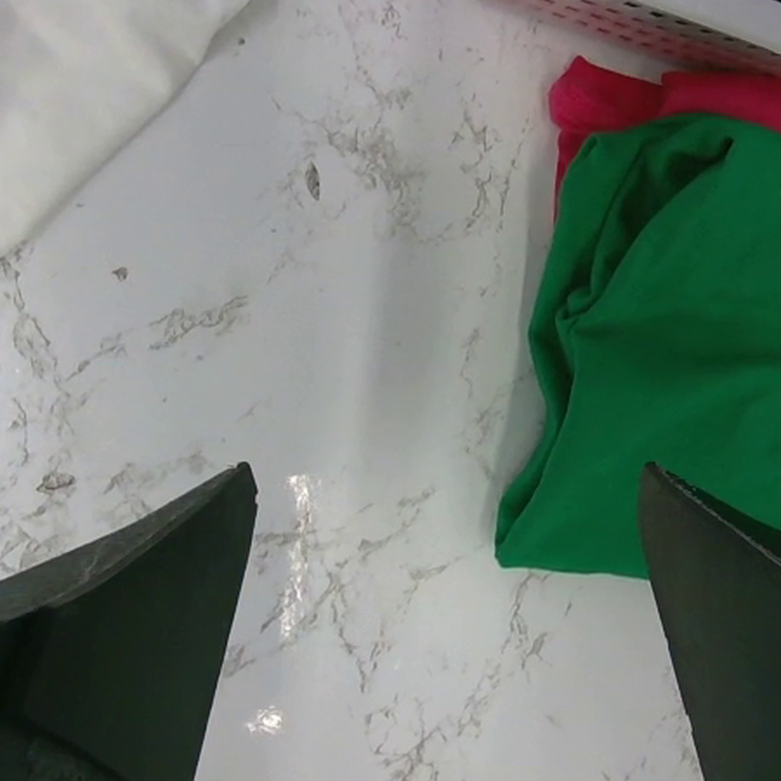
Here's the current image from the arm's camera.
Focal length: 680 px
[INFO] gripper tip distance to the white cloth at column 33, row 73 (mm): 216
